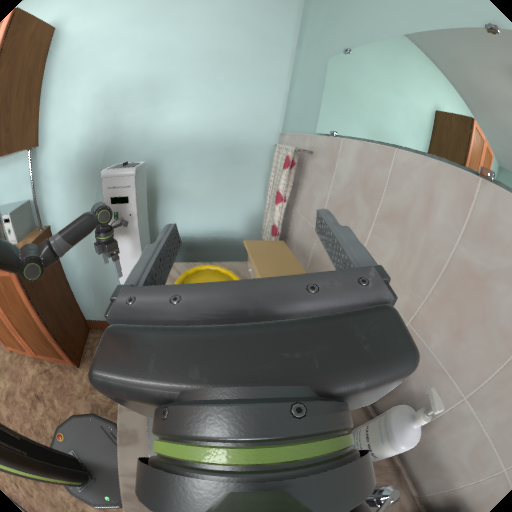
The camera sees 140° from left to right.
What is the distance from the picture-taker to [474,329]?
18.6 cm

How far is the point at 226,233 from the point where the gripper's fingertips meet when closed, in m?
1.005

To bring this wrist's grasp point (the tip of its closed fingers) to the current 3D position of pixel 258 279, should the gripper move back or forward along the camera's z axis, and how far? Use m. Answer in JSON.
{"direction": "back", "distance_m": 0.084}

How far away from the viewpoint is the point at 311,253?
0.700 metres

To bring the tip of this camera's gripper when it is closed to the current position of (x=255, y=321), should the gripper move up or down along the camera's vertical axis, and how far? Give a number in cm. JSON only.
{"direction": "down", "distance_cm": 4.5}

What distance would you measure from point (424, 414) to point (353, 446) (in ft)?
0.603

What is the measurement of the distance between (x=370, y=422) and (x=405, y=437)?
3.95 inches

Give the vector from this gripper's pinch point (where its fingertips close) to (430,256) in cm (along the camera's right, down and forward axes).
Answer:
(32.4, 2.5, 12.5)

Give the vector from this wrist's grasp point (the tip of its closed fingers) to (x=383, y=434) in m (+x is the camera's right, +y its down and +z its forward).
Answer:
(0.234, 0.341, 0.062)

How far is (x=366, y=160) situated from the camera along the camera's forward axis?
16.80 inches

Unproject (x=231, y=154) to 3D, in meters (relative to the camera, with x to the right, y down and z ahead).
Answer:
(-0.118, -0.490, 0.923)

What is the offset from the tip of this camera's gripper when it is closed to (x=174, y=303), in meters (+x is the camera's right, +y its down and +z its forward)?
(-0.022, 0.041, -0.091)

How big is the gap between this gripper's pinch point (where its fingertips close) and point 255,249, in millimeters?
575

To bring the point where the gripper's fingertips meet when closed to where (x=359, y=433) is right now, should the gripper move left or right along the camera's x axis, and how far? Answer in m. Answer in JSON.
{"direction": "right", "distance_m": 0.224}

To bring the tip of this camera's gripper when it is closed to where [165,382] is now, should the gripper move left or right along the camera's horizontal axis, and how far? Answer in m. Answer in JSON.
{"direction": "left", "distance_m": 0.017}

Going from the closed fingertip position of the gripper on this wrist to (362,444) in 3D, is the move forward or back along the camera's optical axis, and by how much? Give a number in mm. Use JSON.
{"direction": "forward", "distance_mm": 94}

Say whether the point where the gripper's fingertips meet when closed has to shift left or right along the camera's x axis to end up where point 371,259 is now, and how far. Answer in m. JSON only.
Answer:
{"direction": "right", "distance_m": 0.070}

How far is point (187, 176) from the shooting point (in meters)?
0.925

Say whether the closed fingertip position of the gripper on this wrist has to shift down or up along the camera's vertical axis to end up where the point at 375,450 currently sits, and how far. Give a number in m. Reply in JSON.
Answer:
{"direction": "down", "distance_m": 0.385}

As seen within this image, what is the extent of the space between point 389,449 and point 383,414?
0.251 feet
